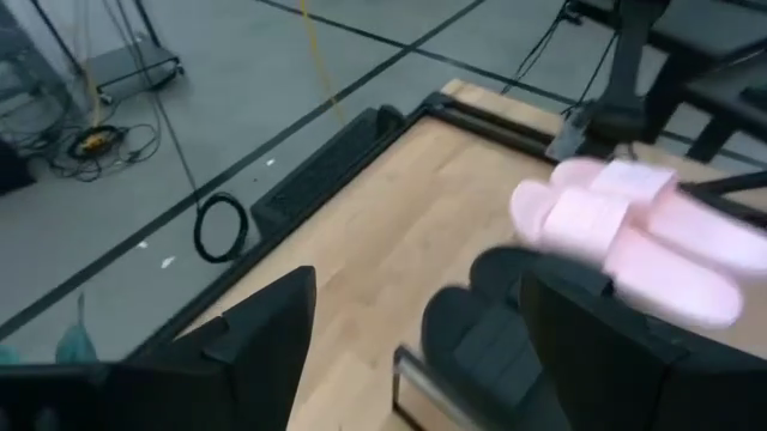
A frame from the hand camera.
Along the gripper's axis, how far is the inner pink slide at (571, 220) ahead of the jaws? Measure in m. Leave out the unit. -> 0.329
Compared with the jaws, is the inner pink slide at (571, 220) on the left or the right? -> right
